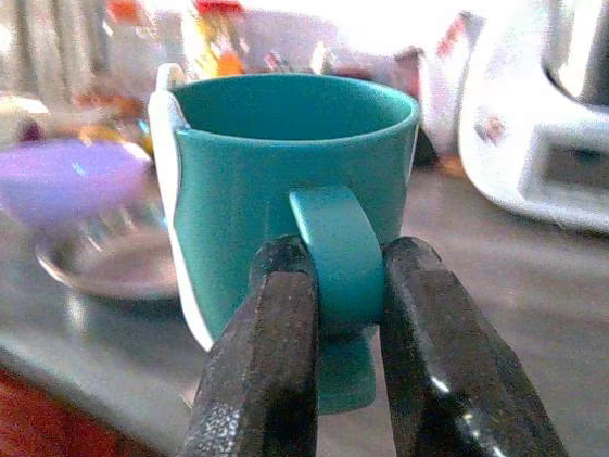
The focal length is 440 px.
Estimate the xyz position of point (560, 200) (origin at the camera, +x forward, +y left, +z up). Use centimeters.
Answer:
(45.8, -26.8, 3.0)

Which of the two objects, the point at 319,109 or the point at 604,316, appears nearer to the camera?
the point at 319,109

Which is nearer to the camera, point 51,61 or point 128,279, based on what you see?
point 128,279

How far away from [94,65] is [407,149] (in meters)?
1.098

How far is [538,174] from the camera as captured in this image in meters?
0.475

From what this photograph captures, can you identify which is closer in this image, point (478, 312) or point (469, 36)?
point (478, 312)

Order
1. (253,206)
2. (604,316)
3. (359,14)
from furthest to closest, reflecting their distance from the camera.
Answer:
(359,14) → (604,316) → (253,206)

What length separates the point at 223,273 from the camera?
123 mm

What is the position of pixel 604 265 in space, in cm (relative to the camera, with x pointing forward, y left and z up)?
(40.4, -27.6, -3.4)

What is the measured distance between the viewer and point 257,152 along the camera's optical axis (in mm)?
101

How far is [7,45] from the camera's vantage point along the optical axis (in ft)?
3.483

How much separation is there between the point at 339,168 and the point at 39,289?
0.300 metres

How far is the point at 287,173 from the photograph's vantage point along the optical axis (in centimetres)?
10.3

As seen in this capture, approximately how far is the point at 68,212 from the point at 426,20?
645 millimetres

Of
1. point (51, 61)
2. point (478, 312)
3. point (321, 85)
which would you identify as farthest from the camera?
point (51, 61)

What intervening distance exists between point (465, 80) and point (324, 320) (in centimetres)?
69.6

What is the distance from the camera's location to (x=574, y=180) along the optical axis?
1.512 ft

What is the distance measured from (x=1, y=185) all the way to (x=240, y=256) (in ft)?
1.054

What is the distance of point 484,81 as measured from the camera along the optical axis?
532 mm

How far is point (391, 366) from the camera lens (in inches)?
3.09

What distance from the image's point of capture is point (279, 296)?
0.073 meters

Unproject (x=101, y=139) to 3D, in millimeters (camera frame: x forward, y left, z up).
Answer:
(545, 256, 112)

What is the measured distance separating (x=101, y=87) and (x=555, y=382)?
1.055m
